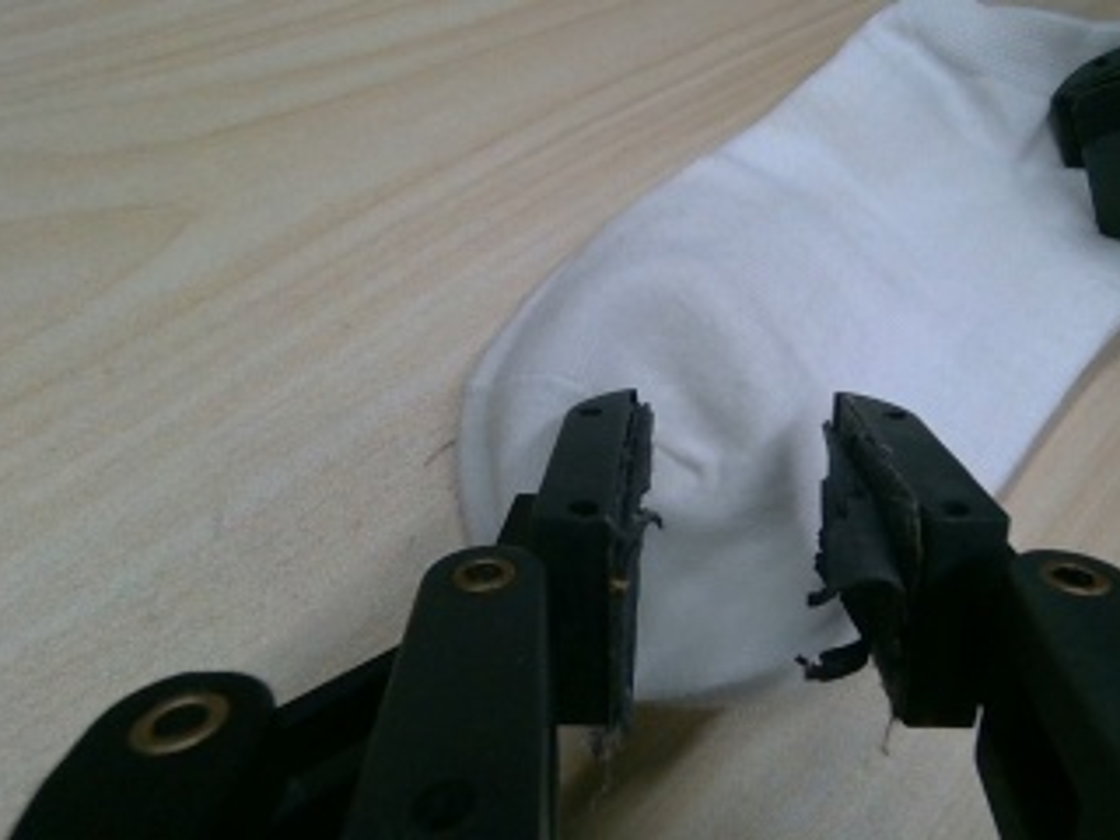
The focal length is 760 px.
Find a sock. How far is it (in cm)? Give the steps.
Pixel: (859, 264)
Opposite edges: (698, 166), (1009, 477)
Apparent size = sqrt((1009 - 698)**2 + (477 - 166)**2) = 440 px
Actual size ~ 8.3 cm
Distance = focal length * actual size / apparent size = 760 * 8.3 / 440 = 14.3 cm
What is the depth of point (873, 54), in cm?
17.7
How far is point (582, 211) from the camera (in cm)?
14.3
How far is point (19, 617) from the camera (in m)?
0.091
